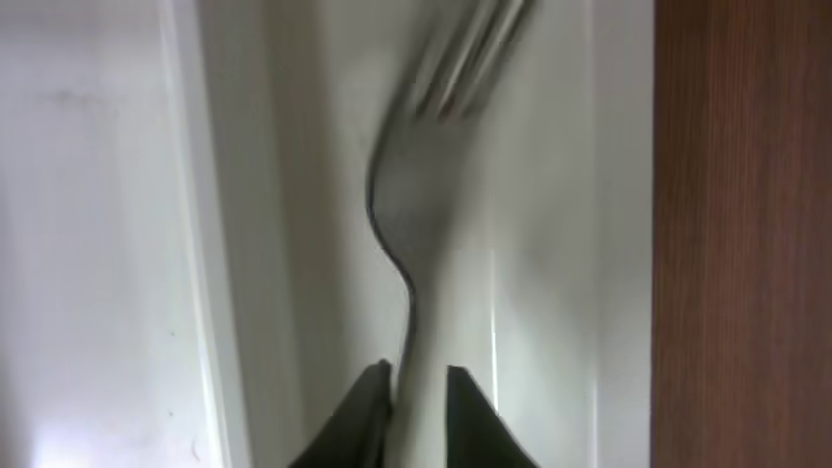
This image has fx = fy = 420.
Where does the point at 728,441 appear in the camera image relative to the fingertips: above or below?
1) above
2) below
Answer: 2)
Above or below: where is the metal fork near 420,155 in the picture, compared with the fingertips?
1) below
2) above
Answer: 2)
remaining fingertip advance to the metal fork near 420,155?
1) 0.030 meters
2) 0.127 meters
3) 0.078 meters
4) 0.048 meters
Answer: 3)
